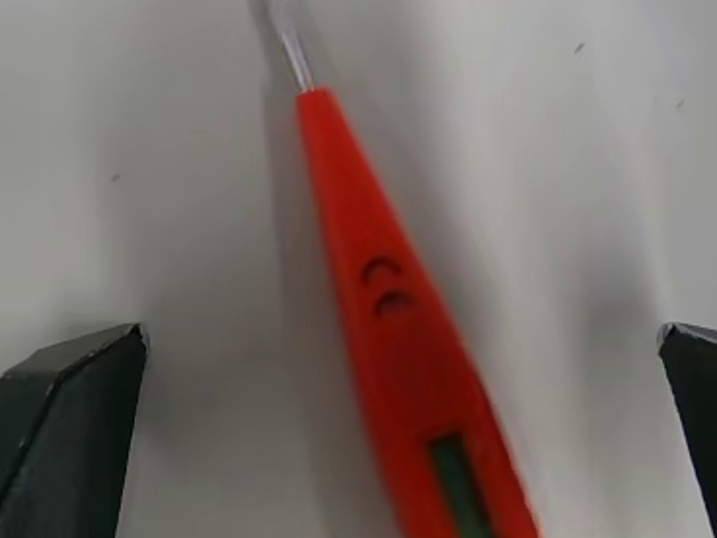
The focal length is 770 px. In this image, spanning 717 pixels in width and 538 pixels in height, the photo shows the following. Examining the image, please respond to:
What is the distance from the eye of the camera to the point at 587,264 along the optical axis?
11.8 centimetres

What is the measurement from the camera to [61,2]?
4.08 inches

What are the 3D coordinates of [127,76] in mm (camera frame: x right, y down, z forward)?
(-31, -26, 105)

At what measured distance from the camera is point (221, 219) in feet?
0.346

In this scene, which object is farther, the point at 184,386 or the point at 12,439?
the point at 184,386

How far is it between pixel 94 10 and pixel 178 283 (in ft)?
0.126

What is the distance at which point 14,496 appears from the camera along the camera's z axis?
0.062 meters

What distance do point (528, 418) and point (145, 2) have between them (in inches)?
3.15

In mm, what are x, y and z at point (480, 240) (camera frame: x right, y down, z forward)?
(18, -4, 115)

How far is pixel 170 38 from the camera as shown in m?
0.107

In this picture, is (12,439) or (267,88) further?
(267,88)

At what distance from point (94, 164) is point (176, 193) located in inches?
0.44

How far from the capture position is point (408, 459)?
95 mm

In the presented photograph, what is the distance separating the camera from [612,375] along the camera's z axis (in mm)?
117

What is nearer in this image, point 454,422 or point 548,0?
point 454,422

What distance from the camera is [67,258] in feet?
0.331

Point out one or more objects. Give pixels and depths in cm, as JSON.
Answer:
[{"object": "tester pen", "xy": [414, 429], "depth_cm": 9.6}]

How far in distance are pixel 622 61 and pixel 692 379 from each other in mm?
54
